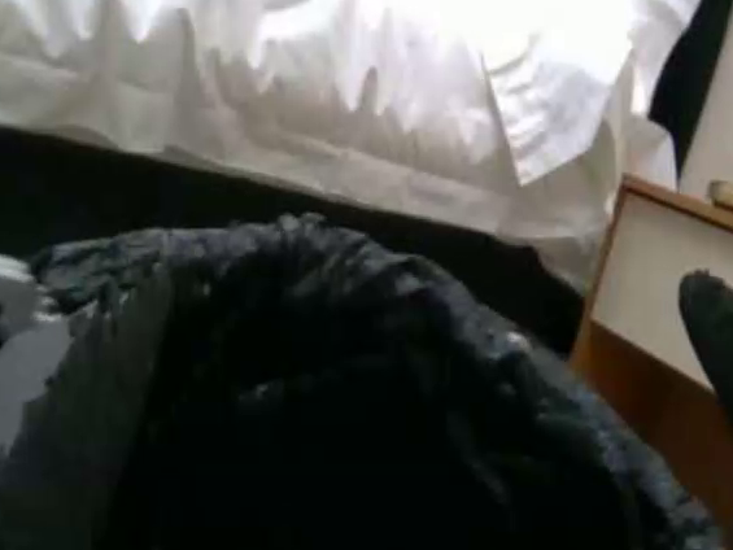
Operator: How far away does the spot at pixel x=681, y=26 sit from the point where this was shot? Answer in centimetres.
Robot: 110.5 centimetres
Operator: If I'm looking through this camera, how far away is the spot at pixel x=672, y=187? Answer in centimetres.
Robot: 116.1 centimetres
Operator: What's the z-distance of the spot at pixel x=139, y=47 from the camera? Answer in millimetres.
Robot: 492 millimetres
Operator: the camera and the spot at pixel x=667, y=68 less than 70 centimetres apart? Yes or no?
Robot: no
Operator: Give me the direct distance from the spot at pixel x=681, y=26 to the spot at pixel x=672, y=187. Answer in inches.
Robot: 8.5 inches
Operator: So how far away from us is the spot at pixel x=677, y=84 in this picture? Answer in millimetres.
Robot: 1180 millimetres
